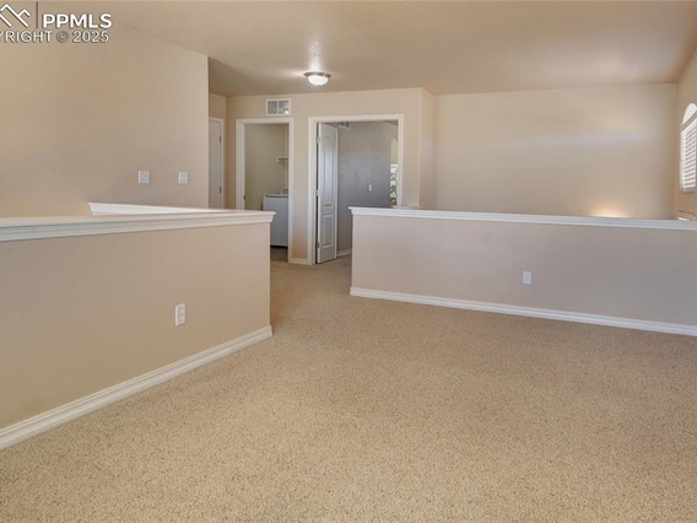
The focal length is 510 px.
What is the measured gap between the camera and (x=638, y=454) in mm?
2174

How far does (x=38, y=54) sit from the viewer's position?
145 inches

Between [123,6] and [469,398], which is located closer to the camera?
[469,398]

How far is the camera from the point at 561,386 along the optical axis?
117 inches

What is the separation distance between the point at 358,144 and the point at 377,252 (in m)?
3.80

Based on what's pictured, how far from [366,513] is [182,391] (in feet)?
4.71

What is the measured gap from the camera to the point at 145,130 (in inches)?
180

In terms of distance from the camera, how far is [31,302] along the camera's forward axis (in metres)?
2.25

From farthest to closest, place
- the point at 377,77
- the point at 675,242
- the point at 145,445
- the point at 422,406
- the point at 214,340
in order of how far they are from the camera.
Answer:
the point at 377,77 → the point at 675,242 → the point at 214,340 → the point at 422,406 → the point at 145,445

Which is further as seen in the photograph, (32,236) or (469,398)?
(469,398)

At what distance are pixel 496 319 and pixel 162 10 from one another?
12.1ft

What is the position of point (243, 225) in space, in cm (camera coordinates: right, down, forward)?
(-72, -25, 352)

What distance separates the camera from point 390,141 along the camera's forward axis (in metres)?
9.89

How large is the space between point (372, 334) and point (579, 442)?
1.91 m

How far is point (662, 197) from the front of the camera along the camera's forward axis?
6.02m

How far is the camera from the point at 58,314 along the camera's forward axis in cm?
236

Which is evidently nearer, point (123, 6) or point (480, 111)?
point (123, 6)

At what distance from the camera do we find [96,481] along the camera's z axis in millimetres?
1905

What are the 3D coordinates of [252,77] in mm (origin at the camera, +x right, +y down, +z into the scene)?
(-1153, -2198, 6158)

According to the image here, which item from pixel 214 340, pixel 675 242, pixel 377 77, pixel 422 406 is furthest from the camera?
pixel 377 77

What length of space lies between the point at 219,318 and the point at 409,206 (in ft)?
10.9

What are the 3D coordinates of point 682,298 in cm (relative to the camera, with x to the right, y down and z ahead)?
(271, 30, 415)

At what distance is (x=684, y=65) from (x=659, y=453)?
447 centimetres
